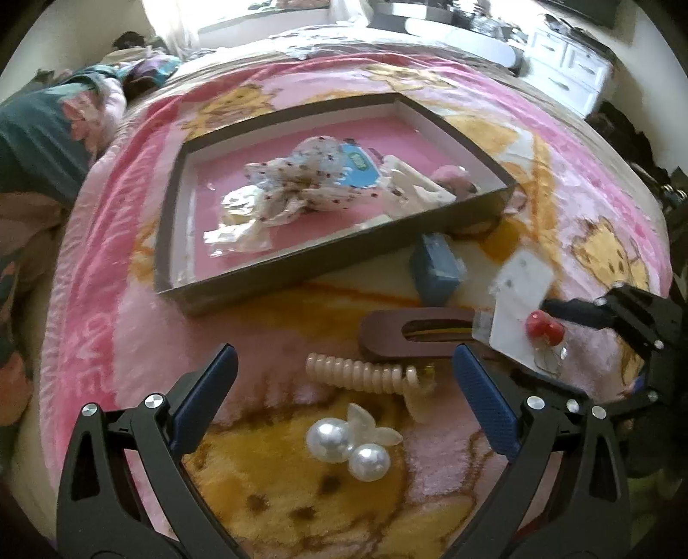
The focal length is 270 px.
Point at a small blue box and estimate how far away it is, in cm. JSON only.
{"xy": [438, 272], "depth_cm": 15.6}
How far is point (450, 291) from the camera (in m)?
0.160
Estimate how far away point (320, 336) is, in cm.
16.6
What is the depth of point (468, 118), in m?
0.347
